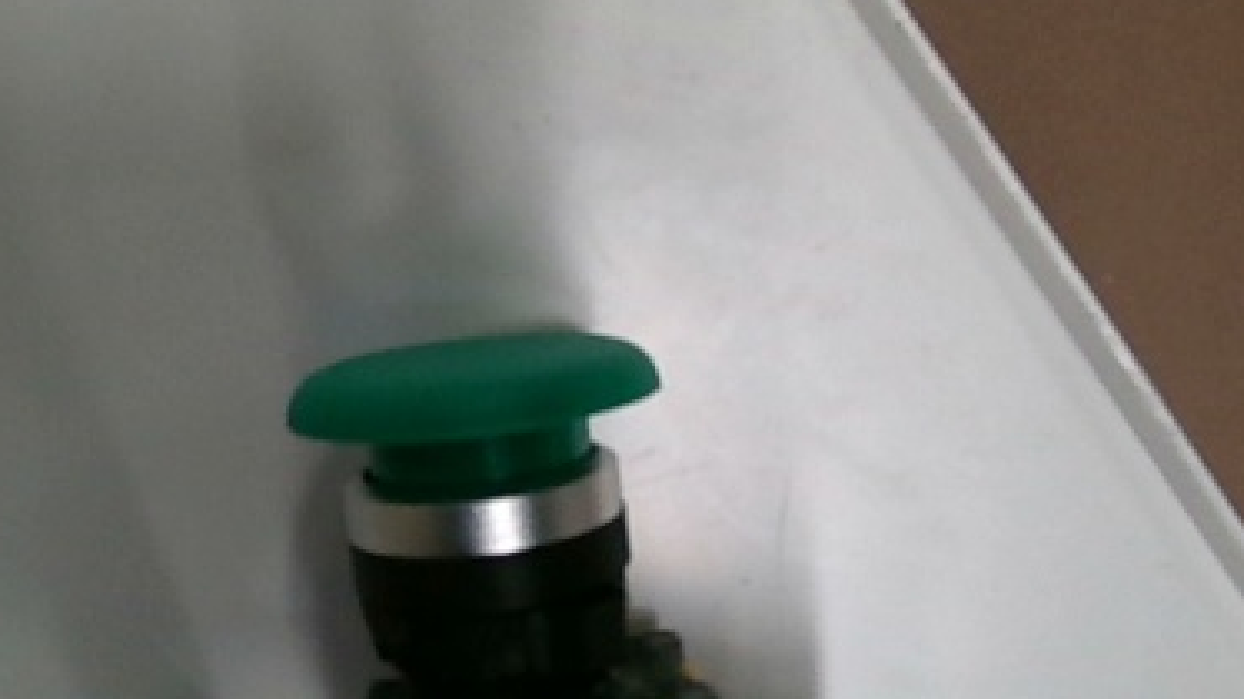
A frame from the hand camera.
Range to the green cap? ~0.124 m
Give the true size of the green cap along its longest axis. ~0.034 m
